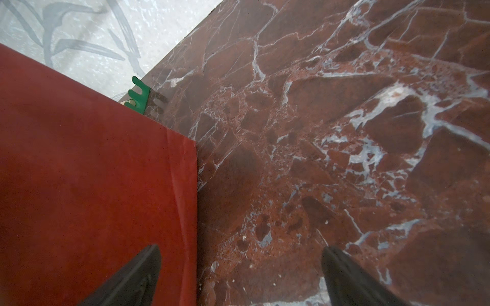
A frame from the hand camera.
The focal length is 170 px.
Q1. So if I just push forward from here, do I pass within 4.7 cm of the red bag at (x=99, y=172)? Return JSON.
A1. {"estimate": false}

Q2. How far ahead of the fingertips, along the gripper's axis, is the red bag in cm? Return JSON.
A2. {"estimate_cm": 5.2}

